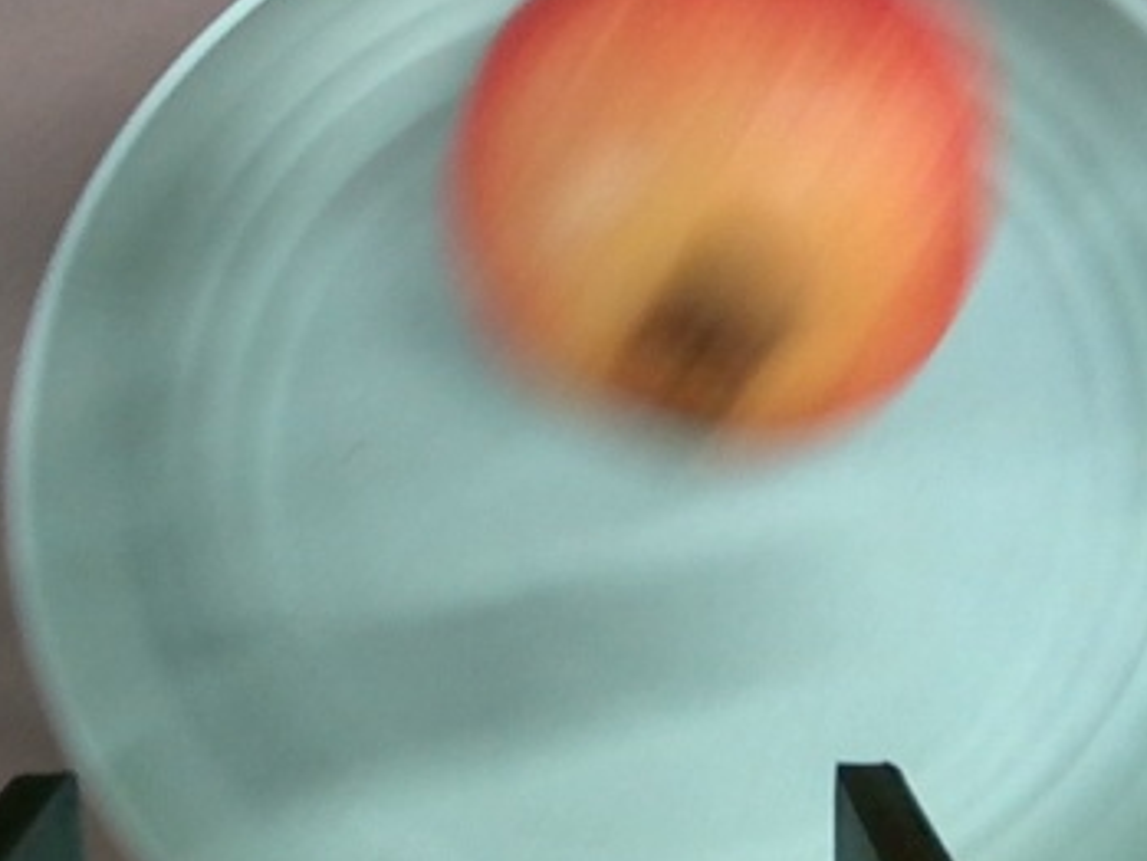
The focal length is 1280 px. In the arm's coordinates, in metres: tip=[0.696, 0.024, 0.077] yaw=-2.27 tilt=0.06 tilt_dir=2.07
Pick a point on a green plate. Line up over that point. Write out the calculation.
Green plate: pixel (458, 685)
Where the gripper would land: (491, 572)
Error right in the image ≈ -0.007 m
Error up in the image ≈ -0.023 m
Image right, in the arm's axes = (cos(yaw), sin(yaw)) = (cos(-2.27), sin(-2.27)) = (-0.644, -0.765)
Image up, in the arm's axes = (-sin(yaw), cos(yaw)) = (0.765, -0.644)
Move = error right × image right + error up × image up = -0.007 × (-0.644, -0.765) + (-0.023) × (0.765, -0.644) = (-0.013, 0.020) m
Goal = tip + move = (0.696, 0.024) + (-0.013, 0.020) = (0.683, 0.044) m
Distance to move = √((-0.013)² + 0.020²) = 0.024 m
Lined up before moving (within 0.02 m)? 0.024 ≥ 0.02, so no
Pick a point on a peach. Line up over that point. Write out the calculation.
Peach: pixel (721, 149)
Where the gripper would land: (491, 572)
Error right in the image ≈ 0.034 m
Error up in the image ≈ 0.081 m
Image right, in the arm's axes = (cos(yaw), sin(yaw)) = (cos(-2.27), sin(-2.27)) = (-0.644, -0.765)
Image up, in the arm's axes = (-sin(yaw), cos(yaw)) = (0.765, -0.644)
Move = error right × image right + error up × image up = 0.034 × (-0.644, -0.765) + 0.081 × (0.765, -0.644) = (0.040, -0.078) m
Goal = tip + move = (0.696, 0.024) + (0.040, -0.078) = (0.736, -0.054) m
Distance to move = √(0.040² + (-0.078)²) = 0.088 m
Lined up before moving (within 0.02 m)? 0.088 ≥ 0.02, so no
